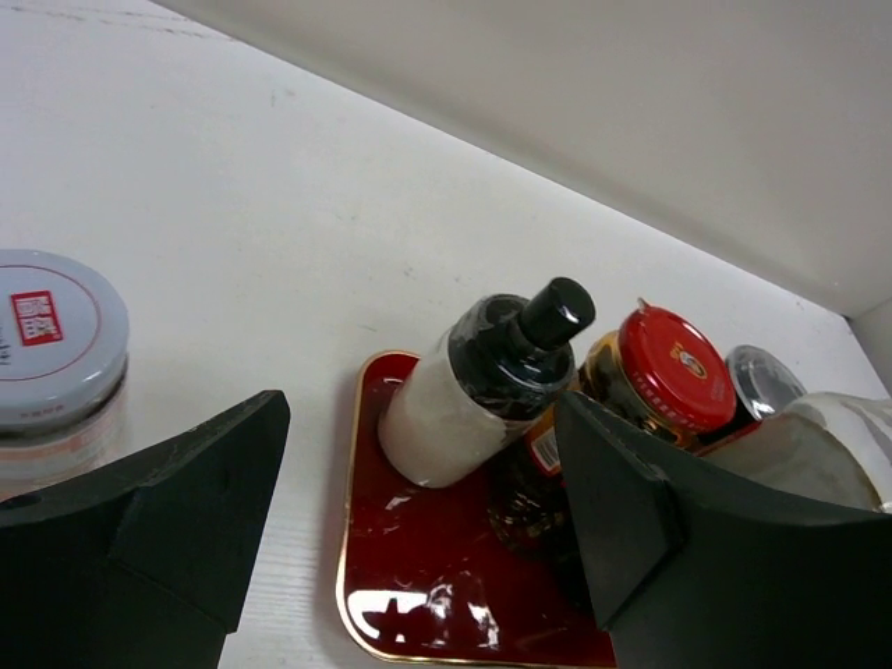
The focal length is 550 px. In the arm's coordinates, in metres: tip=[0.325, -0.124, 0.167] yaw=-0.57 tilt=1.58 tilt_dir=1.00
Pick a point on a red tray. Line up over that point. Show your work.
Red tray: pixel (432, 591)
Where the gripper would land: (275, 564)
Offset right in the picture ≈ 0.082 m
Offset up in the picture ≈ -0.002 m
Picture right, in the arm's axes = (cos(yaw), sin(yaw)) = (cos(-0.57), sin(-0.57)) = (0.842, -0.540)
Picture up, in the arm's axes = (-sin(yaw), cos(yaw)) = (0.540, 0.842)
Move = offset right · picture right + offset up · picture up = 0.082 · (0.842, -0.540) + (-0.002) · (0.540, 0.842) = (0.068, -0.046) m
Target = tip + move = (0.325, -0.124) + (0.068, -0.046) = (0.393, -0.170) m
Distance to move = √(0.068² + (-0.046)²) = 0.082 m
Lined up before moving (within 0.02 m)? 0.082 ≥ 0.02, so no
